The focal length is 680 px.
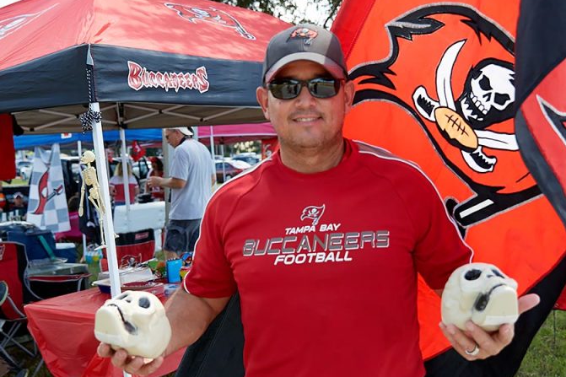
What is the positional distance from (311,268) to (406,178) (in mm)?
339

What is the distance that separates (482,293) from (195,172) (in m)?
5.82

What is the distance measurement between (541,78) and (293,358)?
0.95 m

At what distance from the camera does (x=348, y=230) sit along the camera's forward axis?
1647mm

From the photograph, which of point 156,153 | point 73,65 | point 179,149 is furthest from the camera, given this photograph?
point 156,153

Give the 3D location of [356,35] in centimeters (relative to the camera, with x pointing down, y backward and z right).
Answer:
(-52, -238, 25)

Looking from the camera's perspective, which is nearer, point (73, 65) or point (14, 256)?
point (73, 65)

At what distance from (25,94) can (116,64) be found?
1.64ft

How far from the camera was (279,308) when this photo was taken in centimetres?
164

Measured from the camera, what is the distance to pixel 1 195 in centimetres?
1522

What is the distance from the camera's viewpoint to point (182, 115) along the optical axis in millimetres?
7445

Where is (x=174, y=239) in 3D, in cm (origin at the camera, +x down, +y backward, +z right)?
(55, -730, -116)

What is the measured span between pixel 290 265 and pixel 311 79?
48 centimetres

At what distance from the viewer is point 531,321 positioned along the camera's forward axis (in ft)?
6.78

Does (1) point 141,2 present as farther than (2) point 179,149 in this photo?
No

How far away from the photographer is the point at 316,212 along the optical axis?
1680 millimetres

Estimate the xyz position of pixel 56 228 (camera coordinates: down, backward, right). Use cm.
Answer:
(66, -1102, -363)

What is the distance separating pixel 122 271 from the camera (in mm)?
4828

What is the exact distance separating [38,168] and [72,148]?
1245 cm

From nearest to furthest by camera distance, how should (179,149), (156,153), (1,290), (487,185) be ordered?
(487,185) → (1,290) → (179,149) → (156,153)

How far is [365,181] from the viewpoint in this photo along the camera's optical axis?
5.63ft

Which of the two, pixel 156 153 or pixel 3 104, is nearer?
pixel 3 104

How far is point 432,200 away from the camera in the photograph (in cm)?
171
